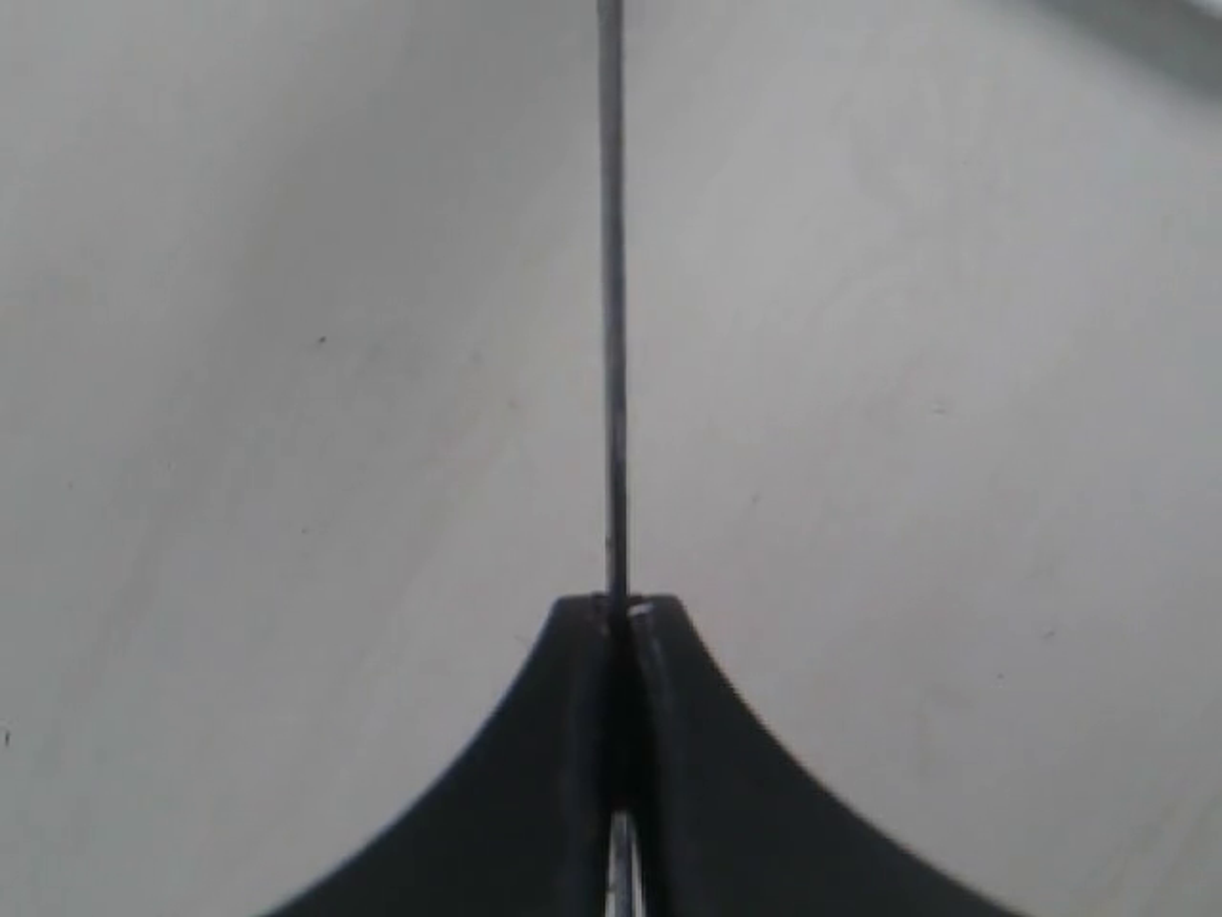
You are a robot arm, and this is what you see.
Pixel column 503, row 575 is 0.0 centimeters above the work surface.
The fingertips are 14.6 centimeters off the work surface.
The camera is 26.2 centimeters above the work surface.
